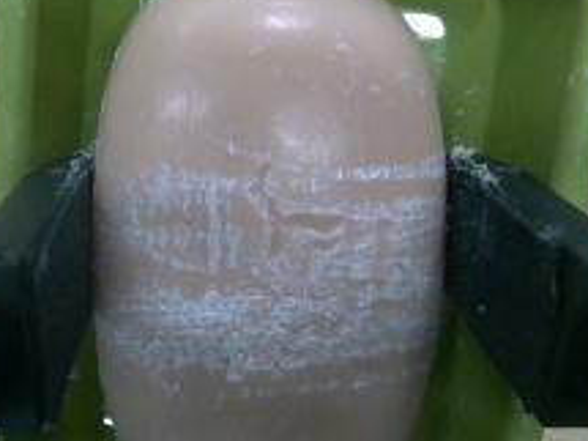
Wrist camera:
Using depth, how far is the spot at x=493, y=56 from the pale pink soap bar @ x=272, y=124?
Answer:
6 cm
Where along the depth axis is the pale pink soap bar @ x=272, y=124, counting from the camera?
Answer:
8 cm
How far is the spot at x=220, y=231 from me, looking through this camera?
Answer:
8 cm
Looking at this photo, what's the depth of the spot at x=370, y=223?
Answer:
8 cm
Length of the straight line joining the spot at x=370, y=223 and the spot at x=326, y=439?
Answer:
3 cm
Of the spot at x=499, y=280 and the spot at x=493, y=56, which has the smaller depth?
Answer:
the spot at x=499, y=280
